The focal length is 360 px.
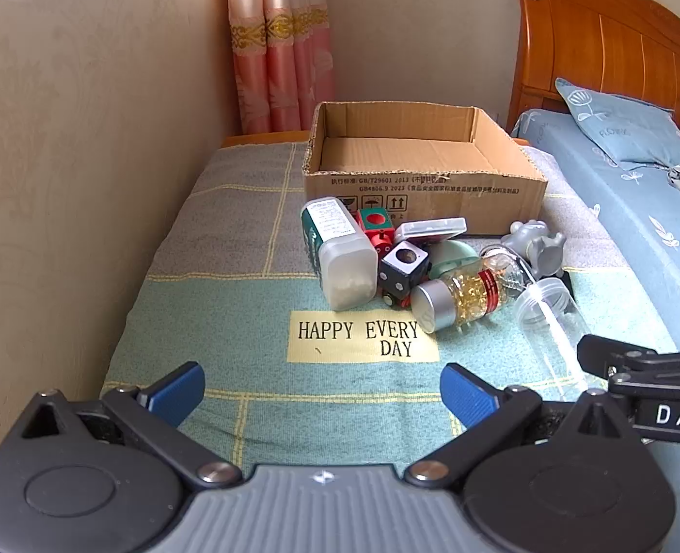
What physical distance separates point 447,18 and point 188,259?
128.5cm

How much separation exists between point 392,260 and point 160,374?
0.208m

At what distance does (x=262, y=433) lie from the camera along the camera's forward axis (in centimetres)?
22.7

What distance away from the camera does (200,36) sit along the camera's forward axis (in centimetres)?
49.0

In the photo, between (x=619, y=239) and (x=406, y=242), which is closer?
(x=406, y=242)

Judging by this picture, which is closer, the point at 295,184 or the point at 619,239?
the point at 295,184

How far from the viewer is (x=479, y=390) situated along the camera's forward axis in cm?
10.8

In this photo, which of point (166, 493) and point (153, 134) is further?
point (153, 134)

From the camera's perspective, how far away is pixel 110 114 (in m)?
0.288

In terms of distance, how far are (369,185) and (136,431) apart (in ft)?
0.971

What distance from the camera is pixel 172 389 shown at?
0.349ft

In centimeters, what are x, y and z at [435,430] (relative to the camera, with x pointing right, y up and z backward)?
(6.7, -10.6, -22.9)

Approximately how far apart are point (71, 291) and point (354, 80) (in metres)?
1.268

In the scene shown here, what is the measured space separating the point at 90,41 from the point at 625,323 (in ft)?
1.969

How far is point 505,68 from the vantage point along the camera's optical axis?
45.41 inches

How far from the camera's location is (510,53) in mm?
1107

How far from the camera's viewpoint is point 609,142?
837 mm

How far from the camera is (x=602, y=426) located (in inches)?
2.86

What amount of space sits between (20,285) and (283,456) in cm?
22.6

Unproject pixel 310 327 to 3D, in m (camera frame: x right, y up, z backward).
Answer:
(-0.024, -0.042, -0.297)

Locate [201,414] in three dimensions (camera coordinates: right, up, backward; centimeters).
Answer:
(-10.0, -10.0, -23.5)

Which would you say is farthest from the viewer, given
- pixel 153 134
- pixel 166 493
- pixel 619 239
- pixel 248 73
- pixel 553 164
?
pixel 619 239

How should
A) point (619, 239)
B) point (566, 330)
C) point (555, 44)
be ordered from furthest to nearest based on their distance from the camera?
1. point (555, 44)
2. point (619, 239)
3. point (566, 330)
